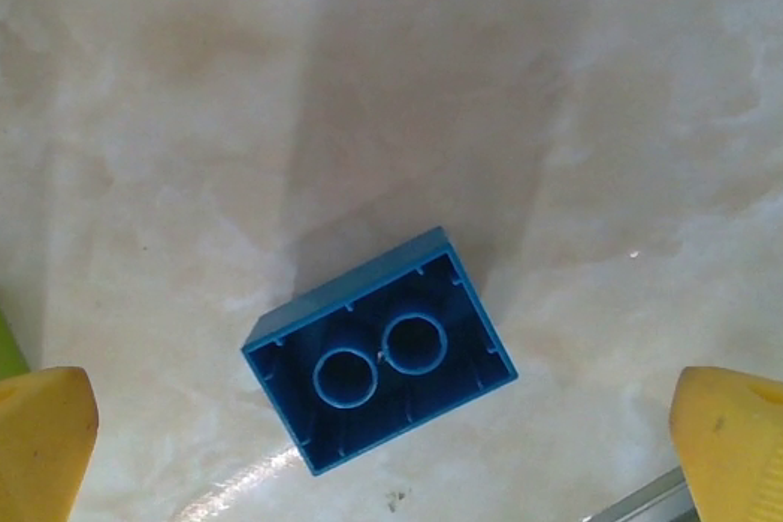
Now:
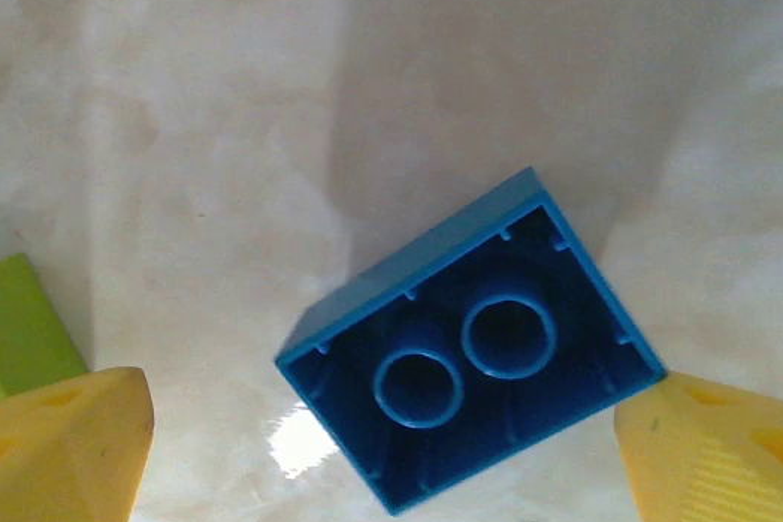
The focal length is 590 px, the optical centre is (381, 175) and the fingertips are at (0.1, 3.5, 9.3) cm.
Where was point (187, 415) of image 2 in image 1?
[121, 414]
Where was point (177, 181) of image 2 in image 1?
[125, 221]
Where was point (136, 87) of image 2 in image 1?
[96, 146]
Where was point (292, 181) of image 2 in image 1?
[223, 224]
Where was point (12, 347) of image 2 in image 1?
out of view
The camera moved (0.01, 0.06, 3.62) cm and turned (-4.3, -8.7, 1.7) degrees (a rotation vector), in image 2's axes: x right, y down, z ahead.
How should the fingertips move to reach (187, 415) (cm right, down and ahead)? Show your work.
Match in image 1: (121, 414)
Lens distortion: small
Corrected for the turn = (121, 414) rotated by (4.3, 8.7, -1.7) degrees = (233, 359)
Shift in y = 359 - 415 = -56 px
Pixels from centre = 359 - 175 = 184 px
Depth = (focal length * move down - pixels from centre * move ahead) / shift = (590 * 0.06 - 184 * 3.62) / (-56) = (35.4 - 666.08) / (-56) = -630.68 / (-56) = 11.3 cm
Right of the camera = (x - centre x) * depth / focal length = (187 - 381) * 11.3 / 590 = -3.7 cm
Down from the camera = (y - centre y) * depth / focal length = (415 - 175) * 11.3 / 590 = 4.6 cm
Offset = (right, down, depth) - fingertips = (-3.7, 4.6, 11.3) - (0.1, 3.5, 9.3) = (-3.8, 1.1, 2.0) cm
Between the fingers? no
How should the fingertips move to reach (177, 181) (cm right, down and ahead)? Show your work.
Match in image 1: (125, 221)
Lens distortion: small
Corrected for the turn = (125, 221) rotated by (4.3, 8.7, -1.7) degrees = (227, 181)
Shift in x = 227 - 177 = 50 px
Pixels from centre = 227 - 381 = -154 px
Depth = (focal length * move right - pixels from centre * move ahead) / shift = (590 * 0.01 - (-154) * 3.62) / 50 = (5.9 - (-557.48)) / 50 = 563.38 / 50 = 11.3 cm
Right of the camera = (x - centre x) * depth / focal length = (177 - 381) * 11.3 / 590 = -3.9 cm
Down from the camera = (y - centre y) * depth / focal length = (181 - 175) * 11.3 / 590 = 0.1 cm
Offset = (right, down, depth) - fingertips = (-3.9, 0.1, 11.3) - (0.1, 3.5, 9.3) = (-4.0, -3.4, 2.0) cm
Between the fingers? no
